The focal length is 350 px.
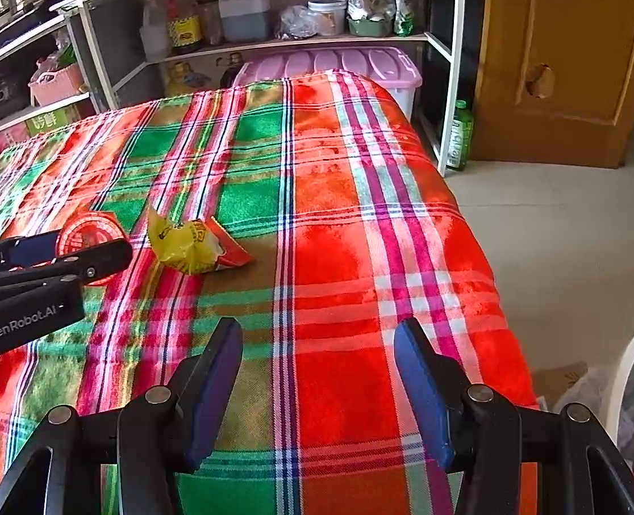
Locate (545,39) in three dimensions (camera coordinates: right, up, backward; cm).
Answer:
(70.9, 66.0, -74.7)

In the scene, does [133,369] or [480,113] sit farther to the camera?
[480,113]

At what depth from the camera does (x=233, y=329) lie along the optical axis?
0.113 metres

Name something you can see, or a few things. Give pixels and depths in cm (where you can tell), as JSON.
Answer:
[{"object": "red printed lid", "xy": [91, 227], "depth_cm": 16.5}, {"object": "pink storage box", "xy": [330, 62]}, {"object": "wooden door", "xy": [574, 28], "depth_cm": 69.0}]

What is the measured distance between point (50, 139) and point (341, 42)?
3.254 feet

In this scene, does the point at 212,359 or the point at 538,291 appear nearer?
the point at 212,359

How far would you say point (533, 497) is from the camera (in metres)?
0.100

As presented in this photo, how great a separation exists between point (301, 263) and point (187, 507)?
0.139 meters

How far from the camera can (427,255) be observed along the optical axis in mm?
190

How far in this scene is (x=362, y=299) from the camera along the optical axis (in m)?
0.174

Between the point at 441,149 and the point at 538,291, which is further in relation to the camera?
the point at 441,149

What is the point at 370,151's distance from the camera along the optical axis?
0.859 ft

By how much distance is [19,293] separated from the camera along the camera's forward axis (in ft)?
0.331

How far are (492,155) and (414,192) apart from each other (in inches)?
42.11

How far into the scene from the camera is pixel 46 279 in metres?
0.113

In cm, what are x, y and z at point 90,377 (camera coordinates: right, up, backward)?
(-12.2, -6.6, -15.2)

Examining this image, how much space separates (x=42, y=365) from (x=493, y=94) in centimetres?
120.7

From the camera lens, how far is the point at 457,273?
0.599 feet
